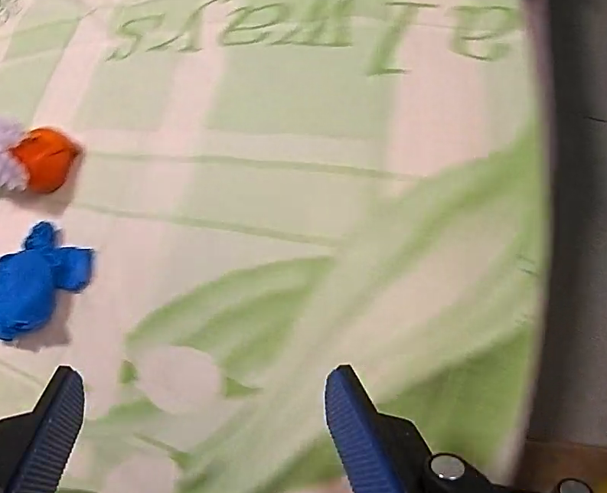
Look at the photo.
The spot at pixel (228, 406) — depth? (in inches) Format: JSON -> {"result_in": 9.1}
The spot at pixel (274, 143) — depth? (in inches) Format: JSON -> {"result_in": 11.4}
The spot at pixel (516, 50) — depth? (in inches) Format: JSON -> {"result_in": 11.0}
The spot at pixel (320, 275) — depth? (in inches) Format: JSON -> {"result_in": 9.8}
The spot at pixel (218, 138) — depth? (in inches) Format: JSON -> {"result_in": 11.9}
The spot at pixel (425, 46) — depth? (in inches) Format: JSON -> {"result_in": 11.5}
